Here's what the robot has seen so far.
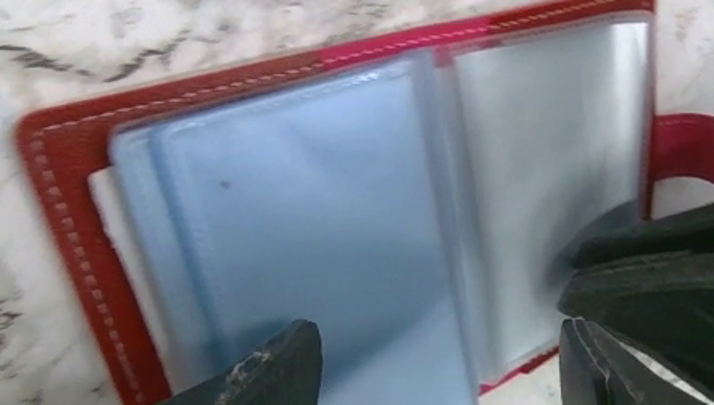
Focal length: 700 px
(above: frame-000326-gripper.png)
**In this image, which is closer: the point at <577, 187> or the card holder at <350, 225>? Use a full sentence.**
Between the point at <577, 187> and the card holder at <350, 225>, the one that comes first in depth is the card holder at <350, 225>.

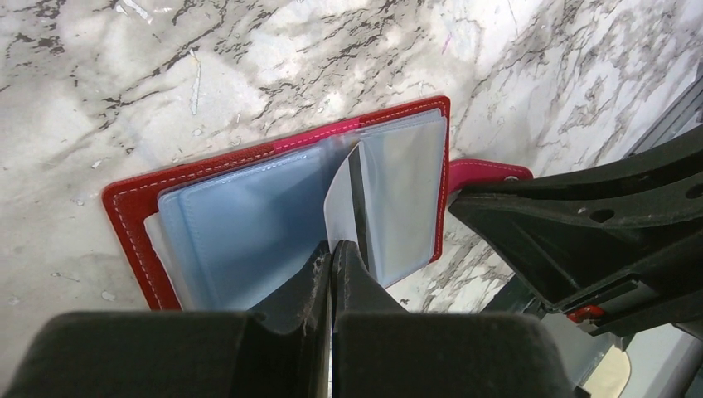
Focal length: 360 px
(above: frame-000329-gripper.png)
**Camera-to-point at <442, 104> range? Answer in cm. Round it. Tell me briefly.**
The point at <442, 104> sits 19 cm from the camera.

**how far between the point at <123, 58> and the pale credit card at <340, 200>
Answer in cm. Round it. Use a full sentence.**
A string stretched from the point at <123, 58> to the pale credit card at <340, 200> would measure 9 cm.

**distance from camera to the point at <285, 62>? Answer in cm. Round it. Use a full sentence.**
Relative to the camera, the point at <285, 62> sits at a depth of 13 cm.

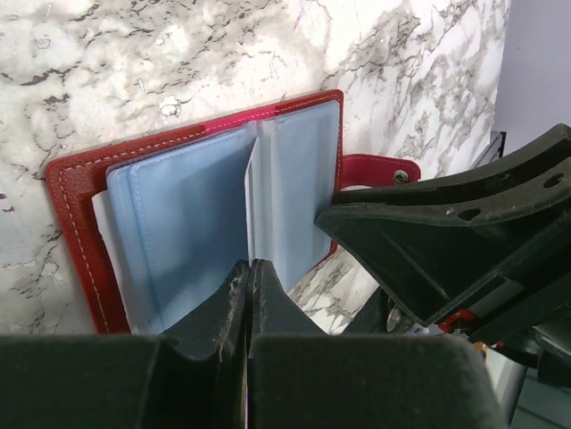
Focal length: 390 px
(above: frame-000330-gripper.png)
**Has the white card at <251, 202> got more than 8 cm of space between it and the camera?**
Yes

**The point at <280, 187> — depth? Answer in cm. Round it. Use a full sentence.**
The camera is separated from the point at <280, 187> by 19 cm.

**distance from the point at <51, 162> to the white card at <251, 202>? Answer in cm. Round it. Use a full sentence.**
The distance of the point at <51, 162> from the white card at <251, 202> is about 8 cm.

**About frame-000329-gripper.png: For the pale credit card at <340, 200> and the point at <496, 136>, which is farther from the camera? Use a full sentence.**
Out of the pale credit card at <340, 200> and the point at <496, 136>, the one further from the camera is the point at <496, 136>.

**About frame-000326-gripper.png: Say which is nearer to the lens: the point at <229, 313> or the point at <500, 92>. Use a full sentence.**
Looking at the point at <229, 313> and the point at <500, 92>, the camera sits closer to the point at <229, 313>.

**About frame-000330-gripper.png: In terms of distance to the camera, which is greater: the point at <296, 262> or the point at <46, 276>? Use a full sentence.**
Checking the point at <296, 262> against the point at <46, 276>, the farther from the camera turns out to be the point at <296, 262>.

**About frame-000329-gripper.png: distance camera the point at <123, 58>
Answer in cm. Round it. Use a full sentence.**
The camera is separated from the point at <123, 58> by 10 cm.

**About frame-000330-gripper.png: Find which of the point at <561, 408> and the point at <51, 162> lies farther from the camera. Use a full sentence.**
Of the point at <561, 408> and the point at <51, 162>, the one farther from the camera is the point at <561, 408>.

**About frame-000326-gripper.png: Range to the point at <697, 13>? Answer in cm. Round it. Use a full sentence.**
The distance between the lens and the point at <697, 13> is 21 cm.

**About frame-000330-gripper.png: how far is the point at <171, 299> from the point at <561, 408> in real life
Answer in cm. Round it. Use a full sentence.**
The direct distance between the point at <561, 408> and the point at <171, 299> works out to 271 cm.

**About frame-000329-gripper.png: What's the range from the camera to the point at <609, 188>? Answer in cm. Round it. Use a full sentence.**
Relative to the camera, the point at <609, 188> sits at a depth of 17 cm.

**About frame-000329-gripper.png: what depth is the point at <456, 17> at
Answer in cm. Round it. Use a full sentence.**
The estimated depth of the point at <456, 17> from the camera is 18 cm.

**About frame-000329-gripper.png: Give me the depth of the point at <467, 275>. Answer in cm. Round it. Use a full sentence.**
In camera coordinates, the point at <467, 275> has a depth of 28 cm.

